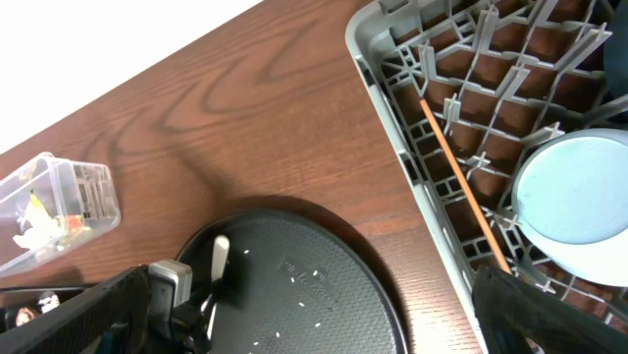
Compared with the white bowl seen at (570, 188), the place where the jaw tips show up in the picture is lower.
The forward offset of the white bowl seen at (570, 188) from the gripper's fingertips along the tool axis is 13.4 cm.
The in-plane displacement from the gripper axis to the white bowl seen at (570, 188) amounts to 18.8 cm to the right and 3.3 cm down.
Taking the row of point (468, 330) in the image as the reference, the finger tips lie above it.
